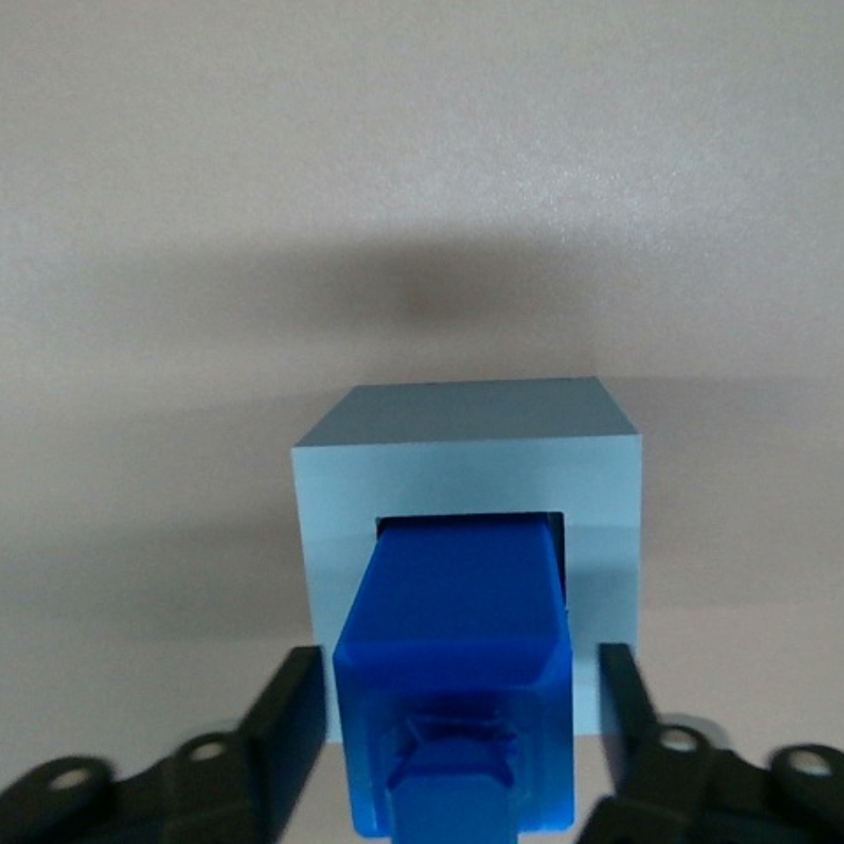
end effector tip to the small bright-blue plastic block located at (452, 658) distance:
1.0 inches
